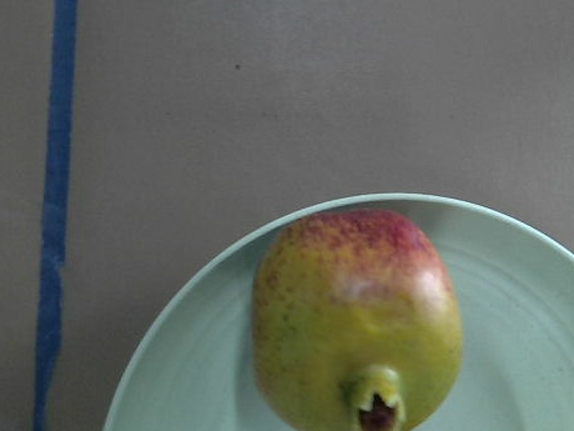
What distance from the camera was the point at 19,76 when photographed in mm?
253

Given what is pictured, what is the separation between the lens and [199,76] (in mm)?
258

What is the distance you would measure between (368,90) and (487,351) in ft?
0.412

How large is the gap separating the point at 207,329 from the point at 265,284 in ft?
0.119

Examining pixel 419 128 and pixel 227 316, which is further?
pixel 419 128

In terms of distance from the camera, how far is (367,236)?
20.1cm

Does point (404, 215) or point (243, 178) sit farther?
point (243, 178)

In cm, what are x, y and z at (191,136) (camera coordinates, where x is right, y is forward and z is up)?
(-4.2, 25.5, 3.5)

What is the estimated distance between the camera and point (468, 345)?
245 millimetres

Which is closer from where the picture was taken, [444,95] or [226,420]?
[226,420]

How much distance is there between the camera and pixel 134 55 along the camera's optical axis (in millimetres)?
257

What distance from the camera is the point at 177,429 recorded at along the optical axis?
0.731ft

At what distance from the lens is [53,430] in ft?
0.785

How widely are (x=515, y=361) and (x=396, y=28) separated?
6.22 inches

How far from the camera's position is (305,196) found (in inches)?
10.03

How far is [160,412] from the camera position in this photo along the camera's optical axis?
218 mm

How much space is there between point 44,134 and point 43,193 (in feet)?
0.084

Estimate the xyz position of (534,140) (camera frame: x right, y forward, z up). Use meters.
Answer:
(0.115, 0.265, 0.035)

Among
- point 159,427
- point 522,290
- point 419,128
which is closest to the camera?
point 159,427

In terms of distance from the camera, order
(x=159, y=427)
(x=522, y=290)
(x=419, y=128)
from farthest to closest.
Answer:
1. (x=419, y=128)
2. (x=522, y=290)
3. (x=159, y=427)

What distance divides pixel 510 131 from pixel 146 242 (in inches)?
6.79

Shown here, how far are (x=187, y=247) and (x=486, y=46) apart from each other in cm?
16.7

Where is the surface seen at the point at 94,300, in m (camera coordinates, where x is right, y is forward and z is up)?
(-0.081, 0.245, -0.035)
